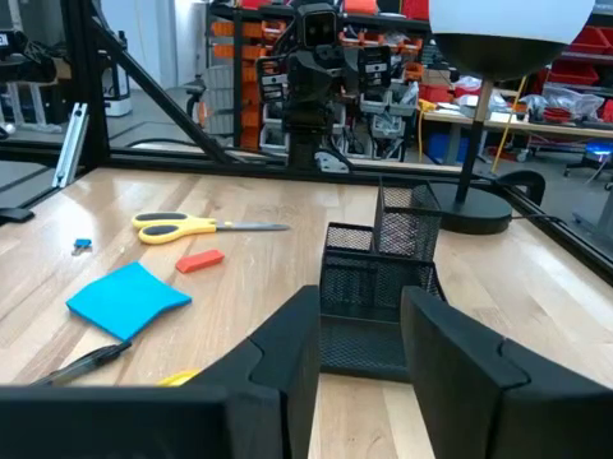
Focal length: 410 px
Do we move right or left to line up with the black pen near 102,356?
Left.

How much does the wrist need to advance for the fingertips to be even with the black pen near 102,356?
15.1cm.

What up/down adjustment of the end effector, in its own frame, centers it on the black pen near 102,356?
Down by 13.6cm.

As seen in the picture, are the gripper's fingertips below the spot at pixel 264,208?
Yes.

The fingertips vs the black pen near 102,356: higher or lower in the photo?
Higher.

